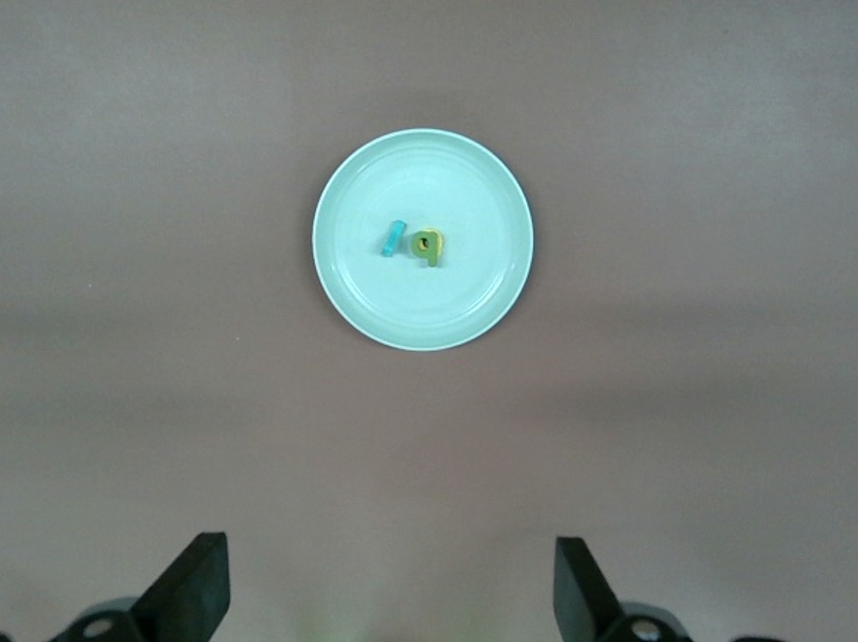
Input: Up or down in my own frame, to aim at the blue plate @ 424,178?
Output: Up
Input: Which way, and how far, should the hand shift sideways to be centered on the blue plate @ 424,178?
Output: Right 0.006 m
Input: For this image, determine the depth of the blue plate @ 424,178.
Output: 0.502 m
